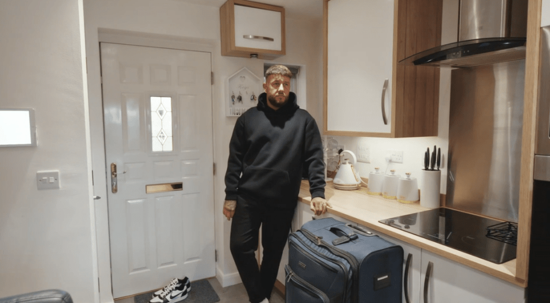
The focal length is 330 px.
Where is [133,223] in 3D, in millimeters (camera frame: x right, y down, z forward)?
(-1086, 554, 2564)

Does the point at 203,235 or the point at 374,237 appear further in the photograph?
the point at 203,235

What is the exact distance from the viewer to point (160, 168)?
2.63 m

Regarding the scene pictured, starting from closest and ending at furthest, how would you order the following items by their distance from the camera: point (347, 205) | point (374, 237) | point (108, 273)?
point (374, 237) → point (347, 205) → point (108, 273)

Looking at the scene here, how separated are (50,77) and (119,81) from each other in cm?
85

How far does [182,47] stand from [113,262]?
1.72 metres

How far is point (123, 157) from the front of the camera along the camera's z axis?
2.50m

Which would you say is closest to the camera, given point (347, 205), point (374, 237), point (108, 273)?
point (374, 237)

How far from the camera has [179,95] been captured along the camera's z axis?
264cm

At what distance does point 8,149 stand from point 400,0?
2112 millimetres

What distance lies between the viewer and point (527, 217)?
1.02 m

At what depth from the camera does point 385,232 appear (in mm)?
1561

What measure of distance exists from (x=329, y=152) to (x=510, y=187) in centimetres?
138

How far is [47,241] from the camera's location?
1645mm

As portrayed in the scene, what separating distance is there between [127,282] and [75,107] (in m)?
1.54

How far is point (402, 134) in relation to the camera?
193cm

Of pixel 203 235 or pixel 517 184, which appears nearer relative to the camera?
pixel 517 184

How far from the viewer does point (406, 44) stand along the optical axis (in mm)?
1880

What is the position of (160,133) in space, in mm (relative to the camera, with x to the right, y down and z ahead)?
(-891, -139, 2609)

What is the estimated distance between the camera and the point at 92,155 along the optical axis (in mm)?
2311

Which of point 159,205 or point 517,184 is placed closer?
point 517,184

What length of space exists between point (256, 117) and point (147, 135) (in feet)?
3.08

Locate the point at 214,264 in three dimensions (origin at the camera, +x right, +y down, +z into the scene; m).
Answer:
(-0.52, 0.98, 2.88)
